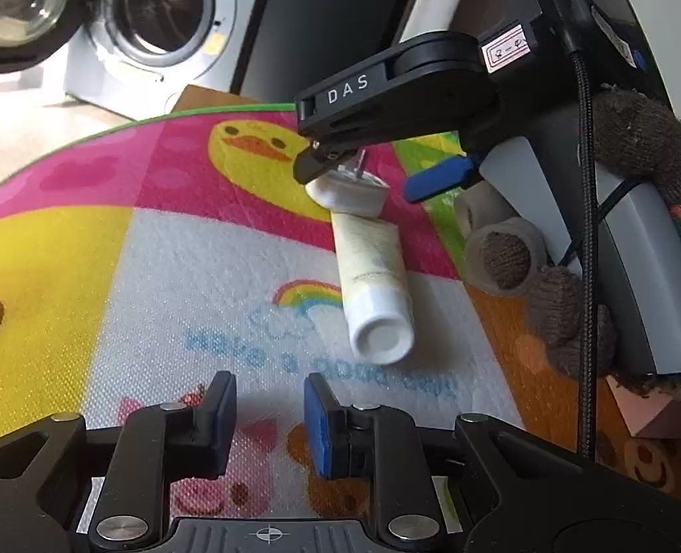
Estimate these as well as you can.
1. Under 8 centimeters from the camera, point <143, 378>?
nope
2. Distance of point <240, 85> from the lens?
128.5 centimeters
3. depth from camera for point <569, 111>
16.2 centimeters
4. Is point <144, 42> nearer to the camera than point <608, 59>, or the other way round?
point <608, 59>
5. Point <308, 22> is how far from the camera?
114.6 centimeters
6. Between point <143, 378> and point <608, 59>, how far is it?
19.5 centimeters
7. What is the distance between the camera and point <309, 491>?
15.5 centimeters
